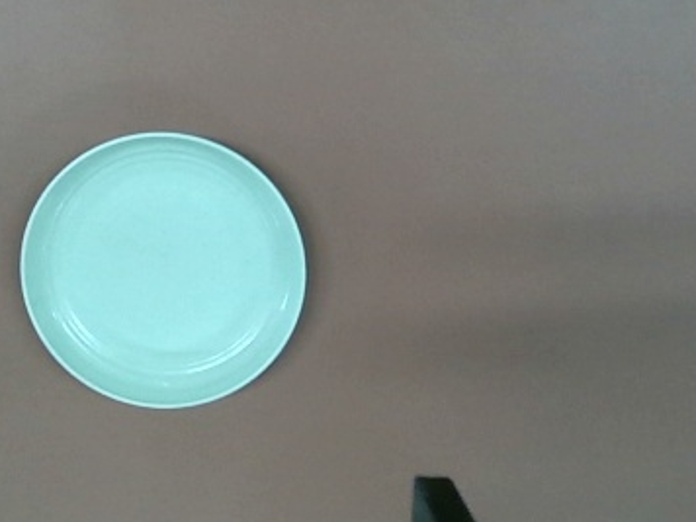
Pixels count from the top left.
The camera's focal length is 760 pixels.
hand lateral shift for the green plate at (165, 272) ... left by 4.5 cm
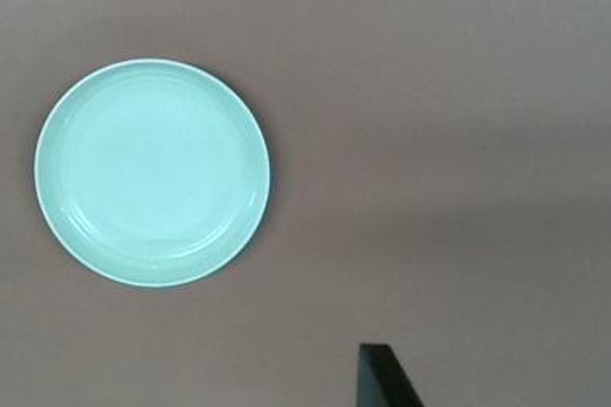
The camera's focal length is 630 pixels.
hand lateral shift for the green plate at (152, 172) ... left by 4.6 cm
